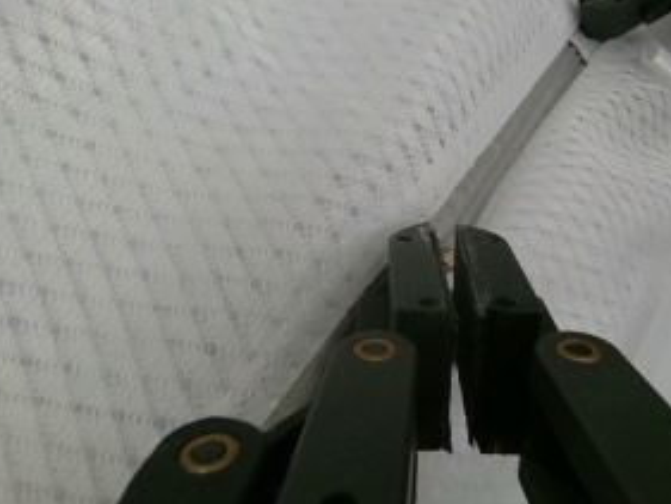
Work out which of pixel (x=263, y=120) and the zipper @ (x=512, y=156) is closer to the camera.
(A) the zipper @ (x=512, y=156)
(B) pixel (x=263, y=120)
(B)
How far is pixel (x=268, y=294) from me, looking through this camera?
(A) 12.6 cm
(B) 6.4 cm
(A)
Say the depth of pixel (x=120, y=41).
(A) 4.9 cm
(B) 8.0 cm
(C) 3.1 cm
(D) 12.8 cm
(D)
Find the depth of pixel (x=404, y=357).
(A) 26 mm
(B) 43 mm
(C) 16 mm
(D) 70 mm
(D)
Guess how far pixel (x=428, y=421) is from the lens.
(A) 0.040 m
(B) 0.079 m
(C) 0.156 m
(B)
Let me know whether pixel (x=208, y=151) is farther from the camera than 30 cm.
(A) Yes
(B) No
(B)
